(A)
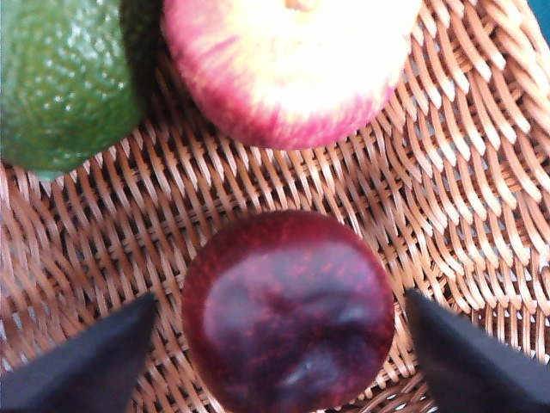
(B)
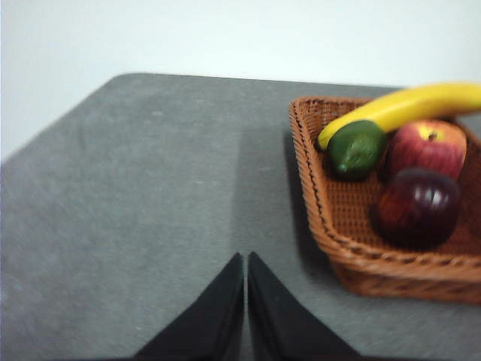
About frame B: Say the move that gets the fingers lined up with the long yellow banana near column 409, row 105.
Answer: right: 0.19 metres, then up: 0.01 metres
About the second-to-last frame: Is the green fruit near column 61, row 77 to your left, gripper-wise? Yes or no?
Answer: yes
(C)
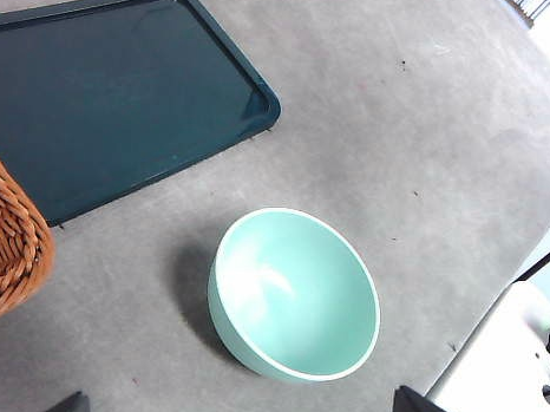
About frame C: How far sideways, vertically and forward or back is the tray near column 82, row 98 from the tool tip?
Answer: left: 0.12 metres, then up: 0.05 metres, then forward: 0.31 metres
